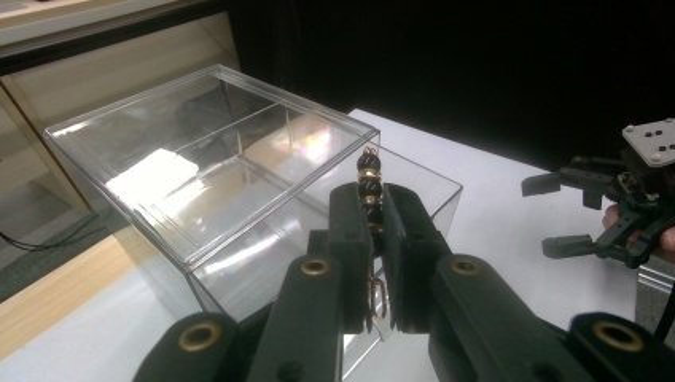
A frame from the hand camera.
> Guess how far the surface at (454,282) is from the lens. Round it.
About 0.07m
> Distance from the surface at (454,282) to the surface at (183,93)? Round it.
About 0.29m
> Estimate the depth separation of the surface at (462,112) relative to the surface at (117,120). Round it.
About 0.74m
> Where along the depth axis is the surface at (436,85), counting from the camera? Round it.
About 1.01m
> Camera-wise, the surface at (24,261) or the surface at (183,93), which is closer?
The surface at (183,93)
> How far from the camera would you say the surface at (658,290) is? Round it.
About 1.19m
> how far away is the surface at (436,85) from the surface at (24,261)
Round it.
About 1.58m
